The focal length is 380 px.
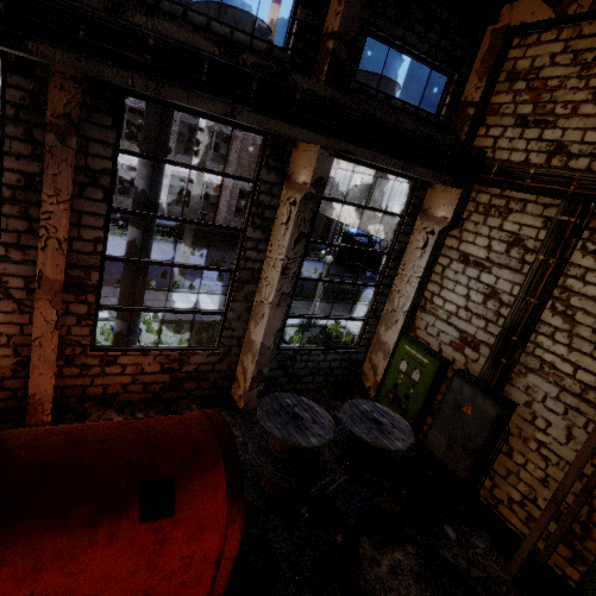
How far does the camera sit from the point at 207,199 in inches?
1313

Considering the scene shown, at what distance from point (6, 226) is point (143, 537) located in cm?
536

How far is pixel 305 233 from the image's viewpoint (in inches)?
320

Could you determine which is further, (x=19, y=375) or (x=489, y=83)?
(x=489, y=83)

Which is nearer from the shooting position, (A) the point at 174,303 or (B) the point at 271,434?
(B) the point at 271,434

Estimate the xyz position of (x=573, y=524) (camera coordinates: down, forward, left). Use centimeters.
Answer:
(425, 784, -516)

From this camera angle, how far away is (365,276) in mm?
30334

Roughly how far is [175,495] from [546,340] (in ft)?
25.3

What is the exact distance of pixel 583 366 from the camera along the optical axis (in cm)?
781

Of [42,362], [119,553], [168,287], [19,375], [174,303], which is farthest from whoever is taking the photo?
[168,287]

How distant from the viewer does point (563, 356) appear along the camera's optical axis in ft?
26.5

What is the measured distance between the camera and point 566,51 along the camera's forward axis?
8252 mm

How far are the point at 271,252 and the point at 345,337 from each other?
9211 millimetres

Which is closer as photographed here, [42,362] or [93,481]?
[93,481]

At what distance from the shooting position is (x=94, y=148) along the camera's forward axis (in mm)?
6232

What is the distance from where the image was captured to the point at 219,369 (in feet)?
31.1

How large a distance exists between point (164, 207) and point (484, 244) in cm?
2173

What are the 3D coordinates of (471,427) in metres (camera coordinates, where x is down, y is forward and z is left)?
(2.89, 9.02, -3.84)

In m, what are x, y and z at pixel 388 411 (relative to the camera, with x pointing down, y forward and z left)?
(2.53, 8.88, -1.98)

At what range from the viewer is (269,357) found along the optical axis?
29.7ft

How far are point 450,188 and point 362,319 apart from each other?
13.7ft

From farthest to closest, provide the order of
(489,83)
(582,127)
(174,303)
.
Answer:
(174,303)
(489,83)
(582,127)

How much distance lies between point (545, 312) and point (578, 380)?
4.61ft
